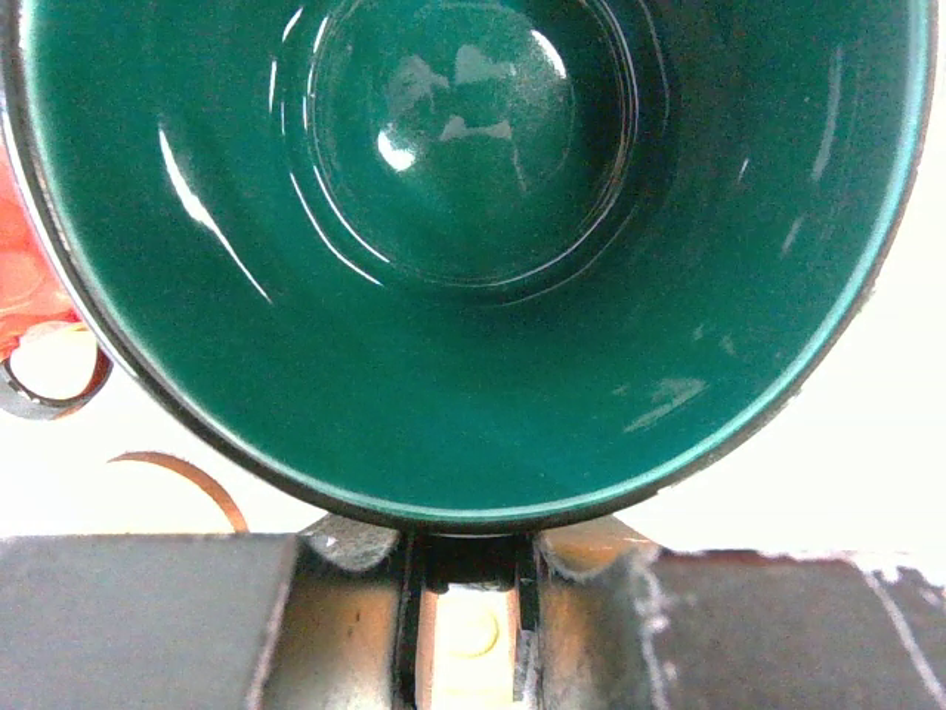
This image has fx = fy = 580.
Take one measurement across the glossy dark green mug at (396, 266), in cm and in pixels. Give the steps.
Real size ~ 10.6 cm
Opposite edges: (58, 266), (877, 266)
Size in pixels = 877 - 58 = 819 px
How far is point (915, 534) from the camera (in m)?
0.28
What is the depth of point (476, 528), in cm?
8.2
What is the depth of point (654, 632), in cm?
3.1
